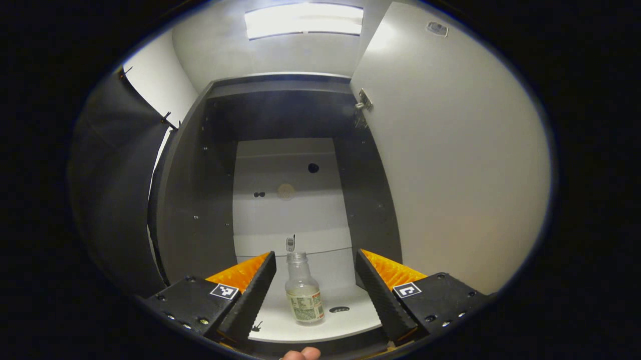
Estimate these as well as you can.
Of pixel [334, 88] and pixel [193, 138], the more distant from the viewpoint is pixel [334, 88].
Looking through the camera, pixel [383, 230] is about 0.258 metres away.
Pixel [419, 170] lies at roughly 0.166 metres from the camera.
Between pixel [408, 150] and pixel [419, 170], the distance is 0.035 metres.
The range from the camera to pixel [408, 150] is 0.182 metres.
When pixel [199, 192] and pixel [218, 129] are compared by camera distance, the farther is pixel [218, 129].
